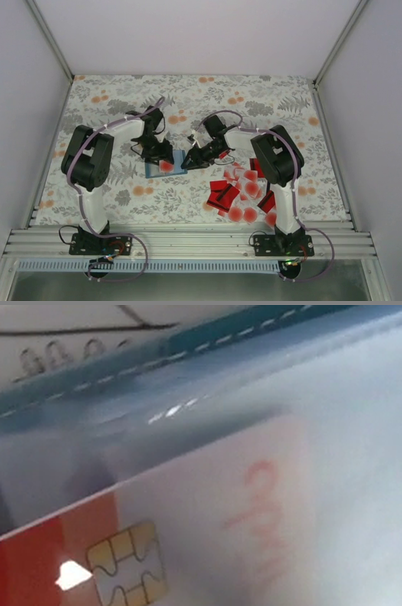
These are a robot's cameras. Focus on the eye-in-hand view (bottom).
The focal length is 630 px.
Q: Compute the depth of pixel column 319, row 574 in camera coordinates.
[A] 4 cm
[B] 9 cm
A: [B] 9 cm
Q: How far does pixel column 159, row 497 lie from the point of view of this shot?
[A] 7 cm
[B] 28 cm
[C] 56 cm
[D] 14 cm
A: [A] 7 cm
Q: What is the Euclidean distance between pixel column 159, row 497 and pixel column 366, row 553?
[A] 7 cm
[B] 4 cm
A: [B] 4 cm
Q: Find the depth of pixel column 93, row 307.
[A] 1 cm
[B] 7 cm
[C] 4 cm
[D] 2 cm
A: [B] 7 cm
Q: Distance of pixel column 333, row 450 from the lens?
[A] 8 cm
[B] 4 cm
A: [A] 8 cm
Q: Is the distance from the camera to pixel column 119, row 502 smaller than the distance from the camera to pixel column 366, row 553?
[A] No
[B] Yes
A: [B] Yes
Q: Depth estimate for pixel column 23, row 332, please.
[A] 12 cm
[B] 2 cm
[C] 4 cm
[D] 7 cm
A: [D] 7 cm
